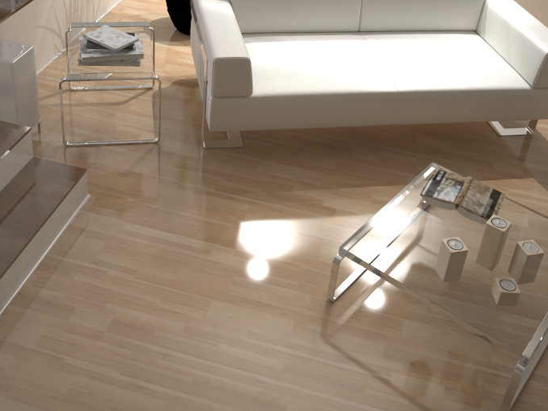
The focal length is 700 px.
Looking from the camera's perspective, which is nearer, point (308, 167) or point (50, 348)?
point (50, 348)

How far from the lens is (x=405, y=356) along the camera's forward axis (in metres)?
2.60

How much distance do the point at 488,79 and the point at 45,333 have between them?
230 centimetres

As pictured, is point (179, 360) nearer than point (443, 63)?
Yes

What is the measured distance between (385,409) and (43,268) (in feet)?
4.37

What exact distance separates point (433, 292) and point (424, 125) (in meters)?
1.50

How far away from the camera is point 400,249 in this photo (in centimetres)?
264

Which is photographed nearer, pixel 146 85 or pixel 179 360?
pixel 179 360

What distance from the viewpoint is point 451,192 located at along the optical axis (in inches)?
112

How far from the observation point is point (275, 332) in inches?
103

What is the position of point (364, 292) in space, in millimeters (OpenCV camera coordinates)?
(343, 320, 2815)

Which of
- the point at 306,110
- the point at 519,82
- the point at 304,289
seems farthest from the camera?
the point at 519,82

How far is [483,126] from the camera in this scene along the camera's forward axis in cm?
383

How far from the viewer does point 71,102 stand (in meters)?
3.65

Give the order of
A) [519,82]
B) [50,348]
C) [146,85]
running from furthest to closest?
[146,85] → [519,82] → [50,348]

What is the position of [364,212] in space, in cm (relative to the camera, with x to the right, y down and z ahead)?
(40, 3, 318)

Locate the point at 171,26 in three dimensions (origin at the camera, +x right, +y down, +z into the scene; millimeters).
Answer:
(-673, -1161, 4454)

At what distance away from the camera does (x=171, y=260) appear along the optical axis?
2.84 metres

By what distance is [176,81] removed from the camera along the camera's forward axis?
3909 millimetres

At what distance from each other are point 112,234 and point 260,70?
3.36 feet

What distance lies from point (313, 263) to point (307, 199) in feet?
1.32

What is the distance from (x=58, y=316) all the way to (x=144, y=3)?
2765mm

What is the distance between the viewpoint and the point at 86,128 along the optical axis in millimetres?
3472
